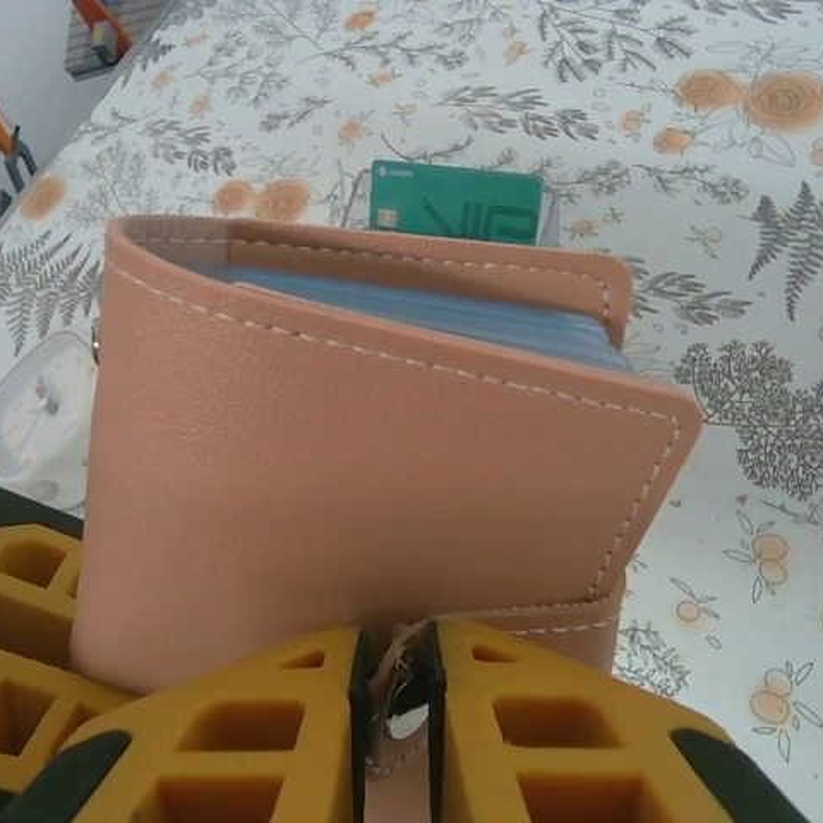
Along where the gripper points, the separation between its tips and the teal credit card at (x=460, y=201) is 25.8 centimeters.
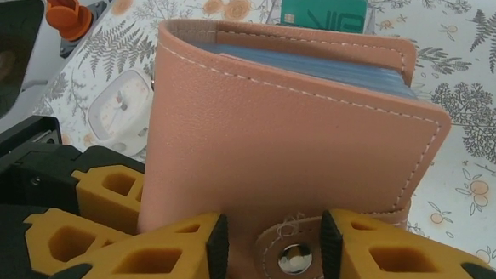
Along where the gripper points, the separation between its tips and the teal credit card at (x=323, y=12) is 25.6 centimeters.
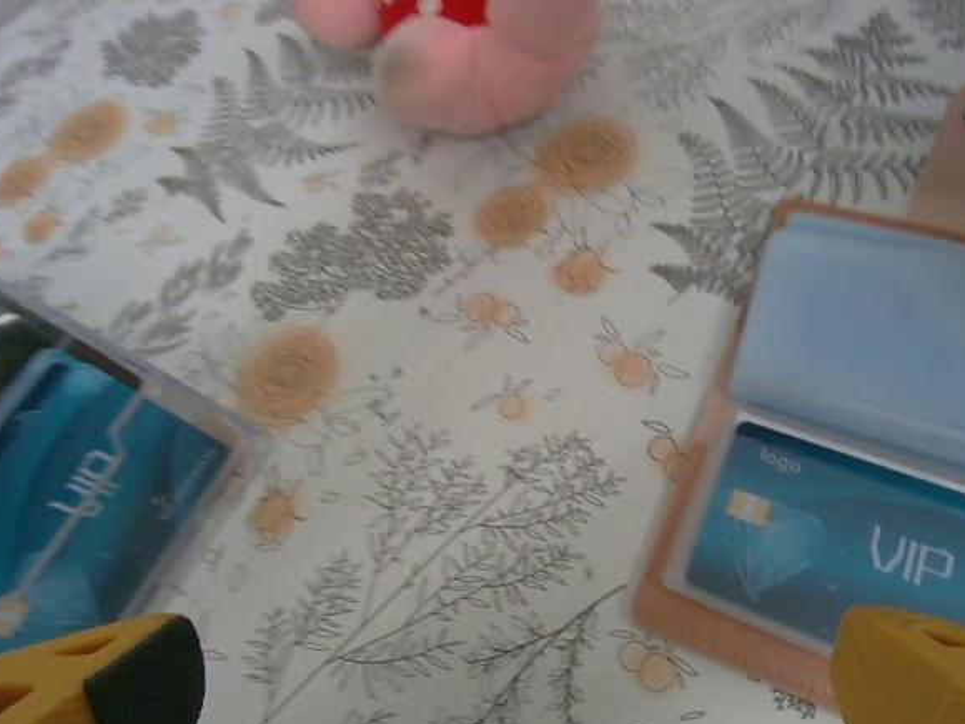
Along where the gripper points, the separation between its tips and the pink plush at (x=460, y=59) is 19.0 centimeters.
